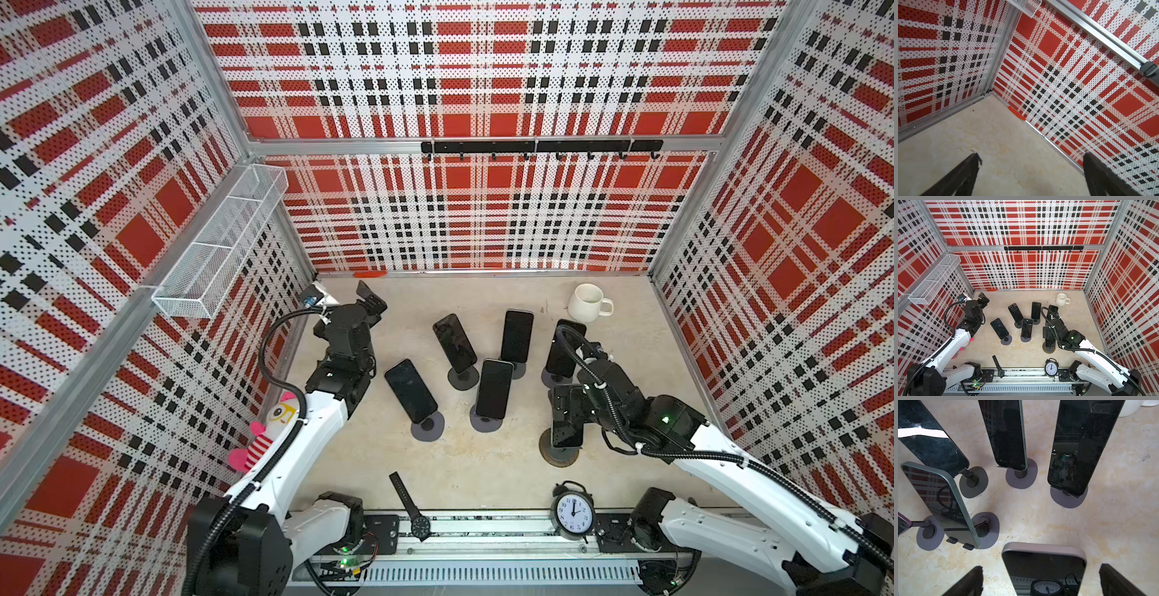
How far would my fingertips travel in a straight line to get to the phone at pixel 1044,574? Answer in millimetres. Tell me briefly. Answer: The phone at pixel 1044,574 is 20mm away.
